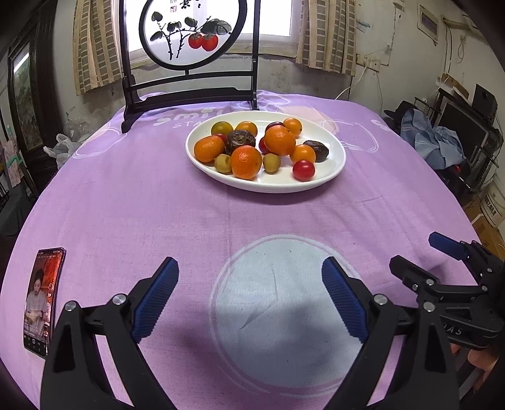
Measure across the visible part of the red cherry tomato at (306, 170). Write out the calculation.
True size: about 3.1 cm
Edges: (292, 170), (315, 170)
Size in the image = 315 - 292 = 23 px
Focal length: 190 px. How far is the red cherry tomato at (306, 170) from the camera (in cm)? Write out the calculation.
Distance from the camera = focal length * true size / size in the image = 190 * 3.1 / 23 = 25.6 cm
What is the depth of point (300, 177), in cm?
24.8
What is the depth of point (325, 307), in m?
0.152
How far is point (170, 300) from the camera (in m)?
0.152
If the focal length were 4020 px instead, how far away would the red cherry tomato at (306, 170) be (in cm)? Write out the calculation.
Distance from the camera = focal length * true size / size in the image = 4020 * 3.1 / 23 = 541.8 cm
